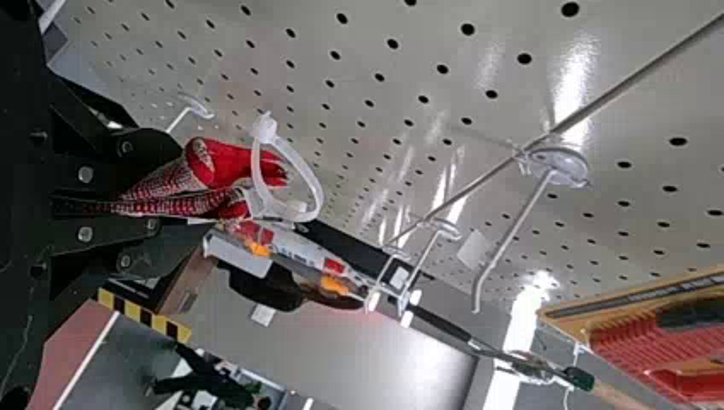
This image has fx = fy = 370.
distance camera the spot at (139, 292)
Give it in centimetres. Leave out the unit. 131.6
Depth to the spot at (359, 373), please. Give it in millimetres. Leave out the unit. 2546
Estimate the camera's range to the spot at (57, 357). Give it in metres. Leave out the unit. 2.852
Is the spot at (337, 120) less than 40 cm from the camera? yep
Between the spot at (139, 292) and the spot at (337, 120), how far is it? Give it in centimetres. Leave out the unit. 135.0
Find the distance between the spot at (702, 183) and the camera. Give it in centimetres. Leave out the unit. 18.7
